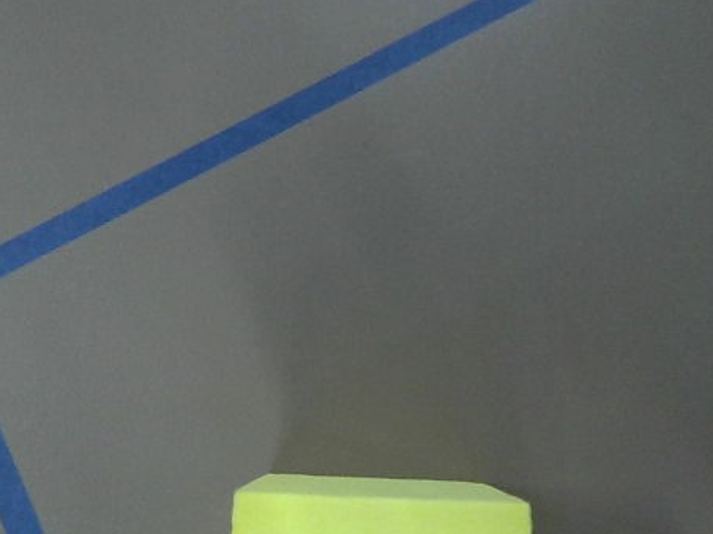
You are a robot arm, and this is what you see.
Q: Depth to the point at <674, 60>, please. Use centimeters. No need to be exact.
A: About 25cm.
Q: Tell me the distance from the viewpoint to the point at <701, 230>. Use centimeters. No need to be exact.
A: About 24cm.
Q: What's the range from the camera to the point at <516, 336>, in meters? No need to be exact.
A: About 0.23m.
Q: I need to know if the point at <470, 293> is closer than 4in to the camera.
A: No.
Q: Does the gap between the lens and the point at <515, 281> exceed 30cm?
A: No.
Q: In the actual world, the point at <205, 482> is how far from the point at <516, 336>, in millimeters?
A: About 104mm.
